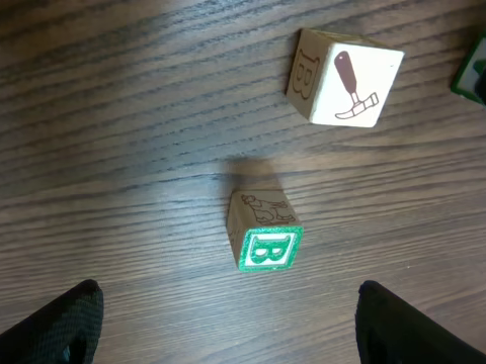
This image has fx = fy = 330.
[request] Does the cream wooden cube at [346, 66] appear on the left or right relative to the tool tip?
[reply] right
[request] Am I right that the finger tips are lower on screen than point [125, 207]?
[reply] yes
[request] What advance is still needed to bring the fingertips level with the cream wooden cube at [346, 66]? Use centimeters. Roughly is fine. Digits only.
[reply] 5
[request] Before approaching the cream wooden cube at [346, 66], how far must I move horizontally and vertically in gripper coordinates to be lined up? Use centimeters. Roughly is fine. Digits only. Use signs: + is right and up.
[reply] 4, 6
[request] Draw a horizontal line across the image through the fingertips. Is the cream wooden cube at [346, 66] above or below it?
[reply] above
